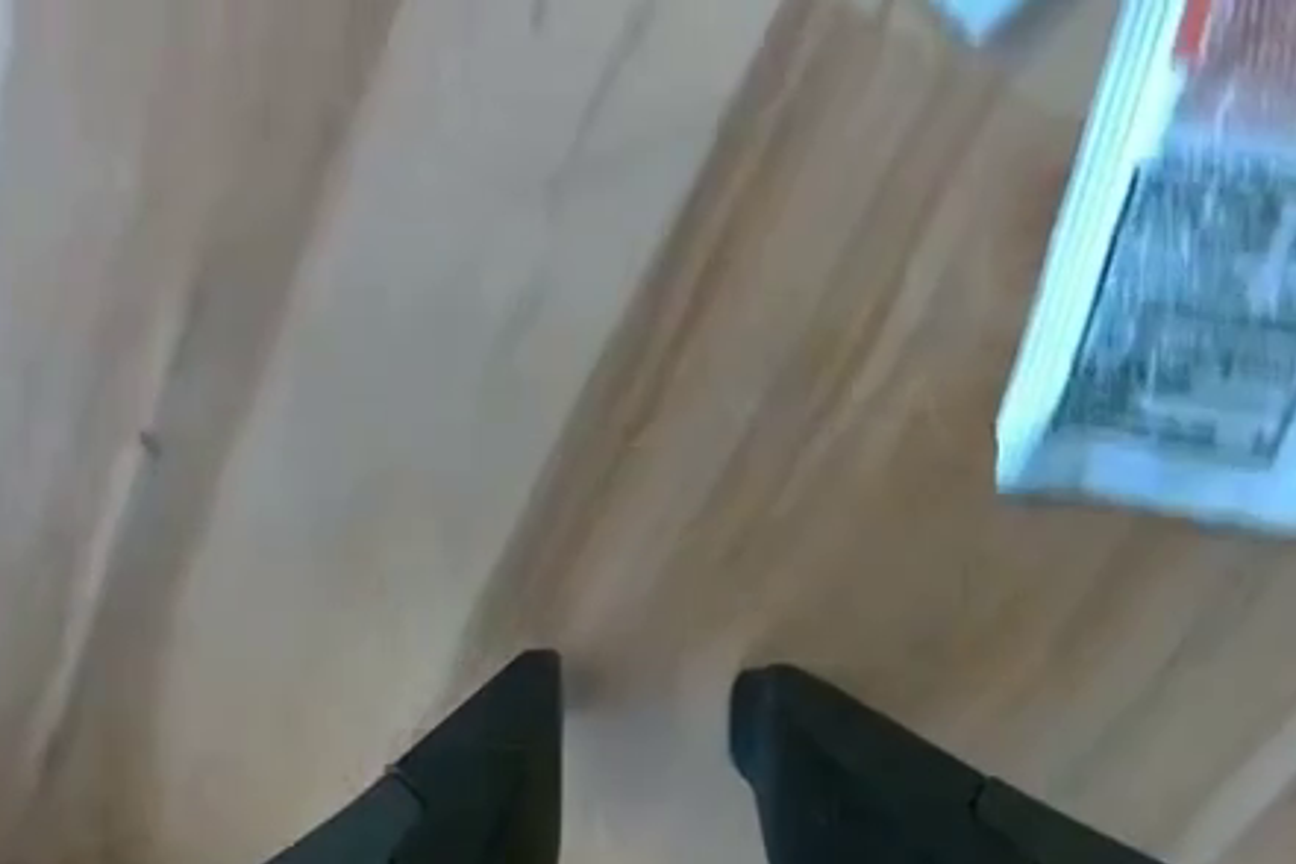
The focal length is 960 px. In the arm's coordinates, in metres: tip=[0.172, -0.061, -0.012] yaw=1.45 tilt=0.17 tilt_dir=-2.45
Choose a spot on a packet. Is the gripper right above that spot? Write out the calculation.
Packet: pixel (1285, 121)
Where the gripper would land: (671, 705)
Gap right in the image ≈ 0.050 m
Gap up in the image ≈ 0.059 m
Image right, in the arm's axes = (cos(yaw), sin(yaw)) = (cos(1.45), sin(1.45)) = (0.121, 0.993)
Image up, in the arm's axes = (-sin(yaw), cos(yaw)) = (-0.993, 0.121)
Move = gap right · image right + gap up · image up = 0.050 · (0.121, 0.993) + 0.059 · (-0.993, 0.121) = (-0.053, 0.057) m
New position = tip + move = (0.172, -0.061) + (-0.053, 0.057) = (0.119, -0.004) m
Distance to move = √((-0.053)² + 0.057²) = 0.078 m
Lined up (within 0.02 m)? 0.078 ≥ 0.02, so no
